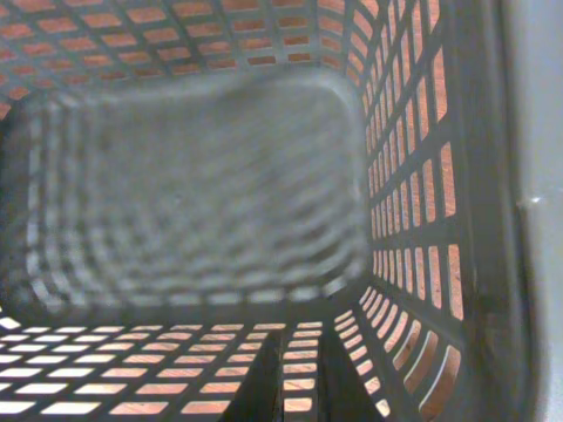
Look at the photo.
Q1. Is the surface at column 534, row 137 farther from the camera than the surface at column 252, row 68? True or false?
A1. False.

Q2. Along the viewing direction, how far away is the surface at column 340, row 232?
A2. ~340 millimeters.

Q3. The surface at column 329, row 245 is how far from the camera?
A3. ~341 millimeters.

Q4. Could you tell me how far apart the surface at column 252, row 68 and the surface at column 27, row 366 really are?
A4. ~293 millimeters.

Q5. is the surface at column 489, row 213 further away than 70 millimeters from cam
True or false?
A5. True.

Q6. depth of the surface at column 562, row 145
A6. ~83 millimeters.

